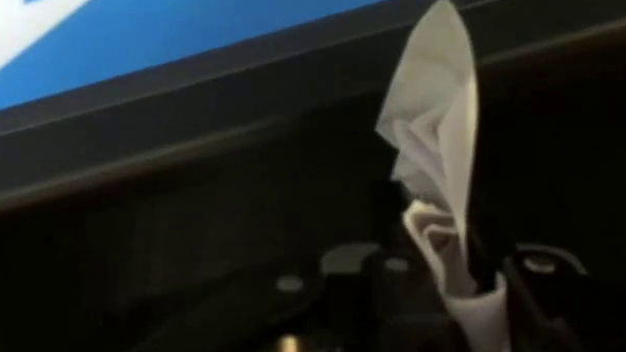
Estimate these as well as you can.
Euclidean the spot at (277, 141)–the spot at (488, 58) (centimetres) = 4.8
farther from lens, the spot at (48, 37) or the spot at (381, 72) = spot at (48, 37)
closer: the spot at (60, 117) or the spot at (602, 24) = spot at (602, 24)
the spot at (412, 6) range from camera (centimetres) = 16.5
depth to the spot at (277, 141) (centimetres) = 16.5
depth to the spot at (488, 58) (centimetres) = 15.7
